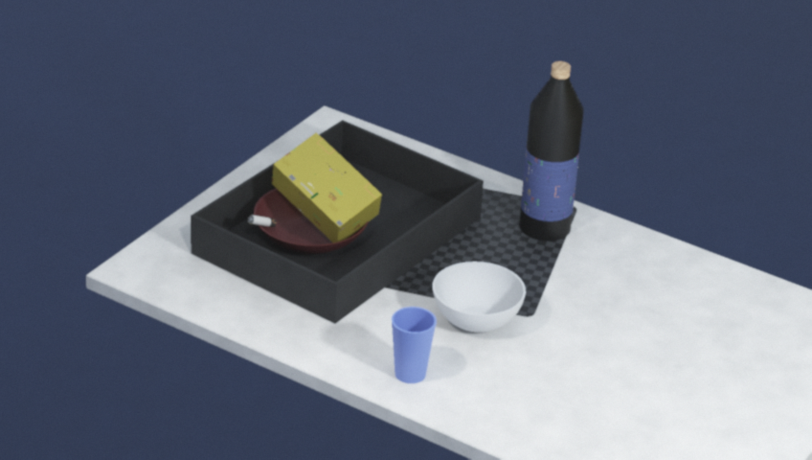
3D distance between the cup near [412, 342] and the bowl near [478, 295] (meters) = 0.26
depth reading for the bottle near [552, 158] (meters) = 3.65
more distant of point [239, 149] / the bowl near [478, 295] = point [239, 149]
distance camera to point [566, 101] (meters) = 3.61
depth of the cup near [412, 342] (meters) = 3.35
